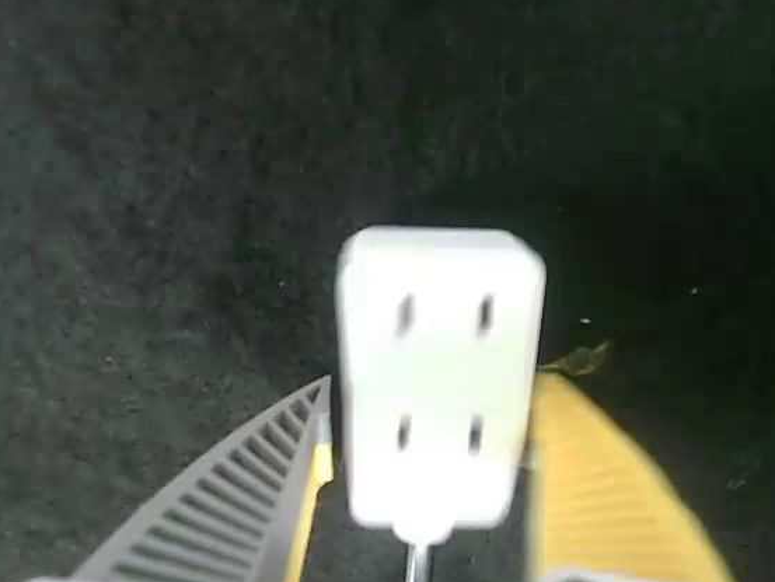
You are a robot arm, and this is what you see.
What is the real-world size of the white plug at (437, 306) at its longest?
5.6 centimeters.
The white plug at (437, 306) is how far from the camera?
9.9 centimeters.
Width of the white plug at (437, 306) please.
3.1 centimeters.
